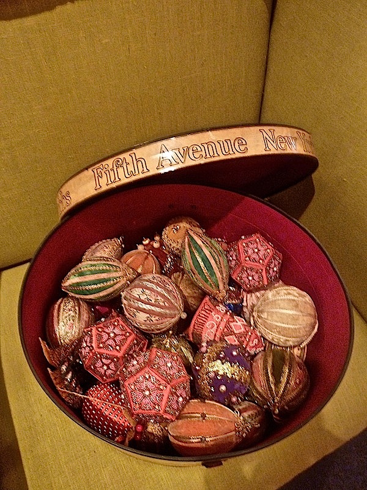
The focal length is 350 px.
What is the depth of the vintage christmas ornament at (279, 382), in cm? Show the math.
Opposite edges: (254, 358), (303, 401)
Actual size ~ 7.2 cm
Size in the image = sqrt((303 - 254)**2 + (401 - 358)**2) = 65 px
Distance from the camera = focal length * actual size / size in the image = 350 * 7.2 / 65 = 38.8 cm
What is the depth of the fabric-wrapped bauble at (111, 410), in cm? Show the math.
Opposite edges: (98, 383), (126, 444)
Actual size ~ 6.9 cm
Size in the image = sqrt((126 - 98)**2 + (444 - 383)**2) = 67 px
Distance from the camera = focal length * actual size / size in the image = 350 * 6.9 / 67 = 36.0 cm
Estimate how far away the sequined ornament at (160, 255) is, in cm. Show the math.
Opposite edges: (144, 238), (179, 272)
Actual size ~ 6.9 cm
Size in the image = sqrt((179 - 144)**2 + (272 - 238)**2) = 49 px
Distance from the camera = focal length * actual size / size in the image = 350 * 6.9 / 49 = 49.3 cm
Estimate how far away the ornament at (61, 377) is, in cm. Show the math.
Opposite edges: (72, 340), (77, 409)
Actual size ~ 7.4 cm
Size in the image = sqrt((77 - 72)**2 + (409 - 340)**2) = 69 px
Distance from the camera = focal length * actual size / size in the image = 350 * 7.4 / 69 = 37.5 cm
